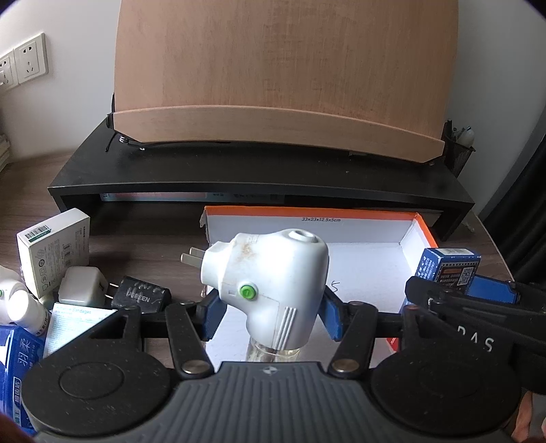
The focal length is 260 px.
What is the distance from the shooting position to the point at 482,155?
43.6 cm

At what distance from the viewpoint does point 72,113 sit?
30.7 cm

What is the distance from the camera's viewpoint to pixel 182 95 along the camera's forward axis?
0.212 m

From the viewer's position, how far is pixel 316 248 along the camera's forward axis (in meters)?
0.117

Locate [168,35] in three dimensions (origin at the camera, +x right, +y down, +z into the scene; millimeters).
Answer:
(-98, -189, 174)

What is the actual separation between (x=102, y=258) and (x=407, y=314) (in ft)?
0.878

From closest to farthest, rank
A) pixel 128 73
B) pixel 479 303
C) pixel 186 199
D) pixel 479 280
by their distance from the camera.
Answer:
pixel 479 303 < pixel 479 280 < pixel 128 73 < pixel 186 199

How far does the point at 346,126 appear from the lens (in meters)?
0.234

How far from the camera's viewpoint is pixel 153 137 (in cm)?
21.9

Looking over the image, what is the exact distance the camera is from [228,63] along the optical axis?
0.656ft

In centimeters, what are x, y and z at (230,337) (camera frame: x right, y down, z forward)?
(-3.3, 8.5, 19.2)

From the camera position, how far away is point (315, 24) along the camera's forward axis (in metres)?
0.183

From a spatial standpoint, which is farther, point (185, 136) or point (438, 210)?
point (438, 210)

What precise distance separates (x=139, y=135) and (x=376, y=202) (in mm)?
262

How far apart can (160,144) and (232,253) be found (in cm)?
17.2

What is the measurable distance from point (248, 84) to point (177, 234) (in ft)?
0.555

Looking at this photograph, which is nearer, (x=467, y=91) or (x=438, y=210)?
(x=438, y=210)

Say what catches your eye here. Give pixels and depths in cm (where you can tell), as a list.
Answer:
- open orange-and-white box (369, 259): 25.9 cm
- white plug-in mosquito repeller (270, 283): 11.5 cm
- wooden board (283, 85): 21.8 cm
- black monitor riser (259, 177): 21.5 cm
- white carton (51, 249)
